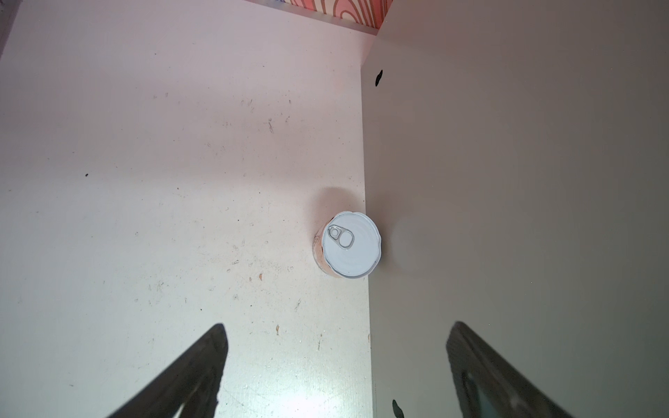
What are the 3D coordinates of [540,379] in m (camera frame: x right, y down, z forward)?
(0.113, 0.090, 0.129)

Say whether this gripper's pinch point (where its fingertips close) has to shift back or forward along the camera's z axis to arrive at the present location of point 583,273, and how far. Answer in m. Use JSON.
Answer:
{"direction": "forward", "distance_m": 0.020}

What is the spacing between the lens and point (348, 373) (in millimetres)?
301

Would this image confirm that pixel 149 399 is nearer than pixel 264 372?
Yes

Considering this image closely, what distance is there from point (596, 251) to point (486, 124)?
9.7 centimetres

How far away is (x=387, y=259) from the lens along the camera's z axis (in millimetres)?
291

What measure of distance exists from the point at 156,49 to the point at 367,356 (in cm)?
48.8

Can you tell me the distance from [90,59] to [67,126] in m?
0.092

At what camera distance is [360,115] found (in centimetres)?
39.6

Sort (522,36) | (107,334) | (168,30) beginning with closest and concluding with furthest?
(522,36)
(107,334)
(168,30)

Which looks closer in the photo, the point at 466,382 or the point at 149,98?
the point at 466,382

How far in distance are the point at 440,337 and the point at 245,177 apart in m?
0.283

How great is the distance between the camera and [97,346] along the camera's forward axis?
0.242 meters

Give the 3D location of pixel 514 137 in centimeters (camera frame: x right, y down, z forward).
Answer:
(11.3, -4.1, 15.0)

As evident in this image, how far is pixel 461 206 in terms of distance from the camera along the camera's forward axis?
0.187 metres

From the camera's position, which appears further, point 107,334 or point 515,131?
point 107,334

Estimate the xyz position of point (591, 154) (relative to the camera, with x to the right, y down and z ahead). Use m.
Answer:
(0.124, -0.023, 0.114)

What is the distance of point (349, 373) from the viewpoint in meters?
0.301

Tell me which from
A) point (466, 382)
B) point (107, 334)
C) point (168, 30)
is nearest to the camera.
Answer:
point (466, 382)

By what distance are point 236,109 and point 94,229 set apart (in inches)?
8.38

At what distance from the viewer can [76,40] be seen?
30.1 cm

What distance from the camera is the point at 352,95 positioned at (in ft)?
1.312

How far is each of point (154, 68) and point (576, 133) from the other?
1.464 ft

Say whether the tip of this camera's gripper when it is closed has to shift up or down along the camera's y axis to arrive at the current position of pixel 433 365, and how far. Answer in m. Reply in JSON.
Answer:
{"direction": "down", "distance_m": 0.083}

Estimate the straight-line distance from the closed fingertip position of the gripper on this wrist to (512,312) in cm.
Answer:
12.2

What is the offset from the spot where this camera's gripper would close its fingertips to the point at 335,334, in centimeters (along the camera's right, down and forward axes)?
(-0.1, 10.7, 21.2)

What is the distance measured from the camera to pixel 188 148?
0.309 m
